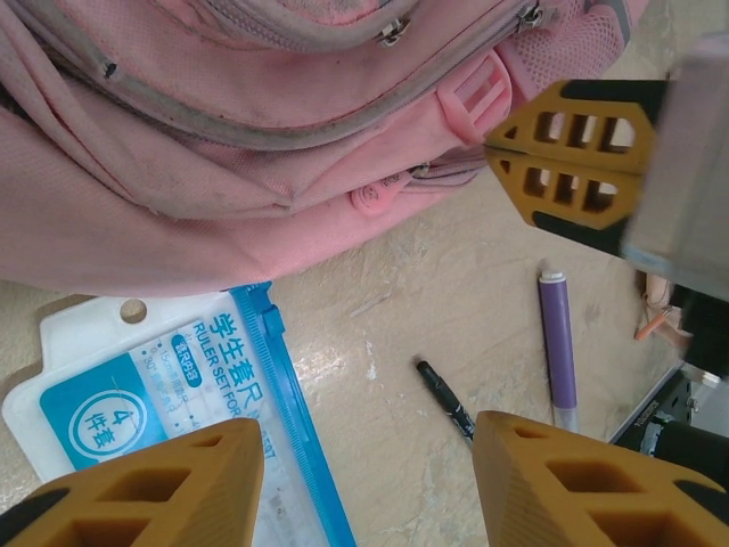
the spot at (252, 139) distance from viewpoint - 12.1 centimetres
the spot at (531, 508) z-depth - 6.3 centimetres
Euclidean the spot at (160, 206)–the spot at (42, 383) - 7.1 centimetres
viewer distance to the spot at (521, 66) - 18.4 centimetres
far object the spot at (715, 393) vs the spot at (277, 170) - the spot at (715, 393)
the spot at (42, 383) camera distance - 12.8 centimetres
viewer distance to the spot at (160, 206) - 10.3 centimetres
